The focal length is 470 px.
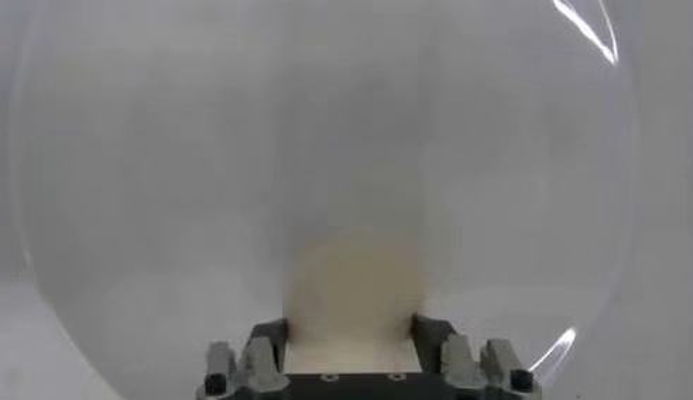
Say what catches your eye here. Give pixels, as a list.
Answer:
- bun (352, 293)

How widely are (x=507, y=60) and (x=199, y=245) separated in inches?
7.39

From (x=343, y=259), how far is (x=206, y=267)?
72mm

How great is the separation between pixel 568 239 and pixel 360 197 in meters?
0.118

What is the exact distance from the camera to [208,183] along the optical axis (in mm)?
228

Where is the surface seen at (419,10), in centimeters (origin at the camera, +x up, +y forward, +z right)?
(9.7, 24.5, 3.7)

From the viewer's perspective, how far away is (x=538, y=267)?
0.259 metres

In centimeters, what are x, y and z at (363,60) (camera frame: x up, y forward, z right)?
(7.1, 24.2, 0.8)

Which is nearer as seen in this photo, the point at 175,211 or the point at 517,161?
the point at 175,211

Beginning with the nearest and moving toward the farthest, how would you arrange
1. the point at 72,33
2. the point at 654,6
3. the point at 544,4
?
1. the point at 72,33
2. the point at 544,4
3. the point at 654,6

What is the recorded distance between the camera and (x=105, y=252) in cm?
21.8

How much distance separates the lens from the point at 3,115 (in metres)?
0.210

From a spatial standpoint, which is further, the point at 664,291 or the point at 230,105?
the point at 664,291

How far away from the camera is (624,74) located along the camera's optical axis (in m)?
0.274

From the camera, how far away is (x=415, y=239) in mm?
253

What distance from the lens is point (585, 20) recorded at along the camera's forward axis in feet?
0.831

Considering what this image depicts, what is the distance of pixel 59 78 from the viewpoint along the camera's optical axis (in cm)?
21.0

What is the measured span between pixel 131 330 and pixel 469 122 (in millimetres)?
204
